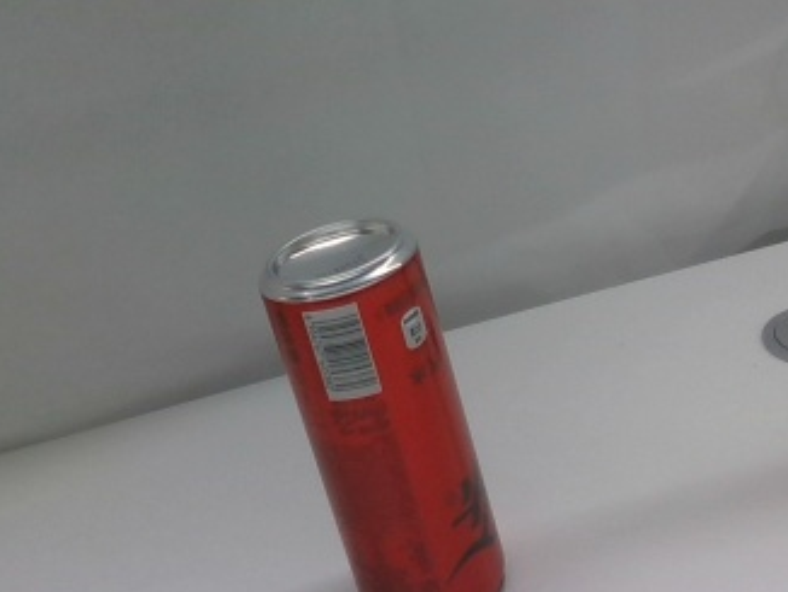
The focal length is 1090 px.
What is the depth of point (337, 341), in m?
0.34
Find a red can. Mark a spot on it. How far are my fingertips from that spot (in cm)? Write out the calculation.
Where the fingertips would meet: at (393, 462), depth ≈ 11.9 cm
Red can: at (346, 283), depth ≈ 33.5 cm
Ahead = object depth - fingertip depth = 33.5 - 11.9 = 21.6 cm
Right of the fingertips ≈ -0.1 cm
Down from the fingertips ≈ 0.4 cm
Straight-line distance = √(ahead² + right² + down²) = √(21.6² + (-0.1)² + 0.4²) = 21.6 cm
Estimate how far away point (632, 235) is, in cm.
62.5
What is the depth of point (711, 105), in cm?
60.9
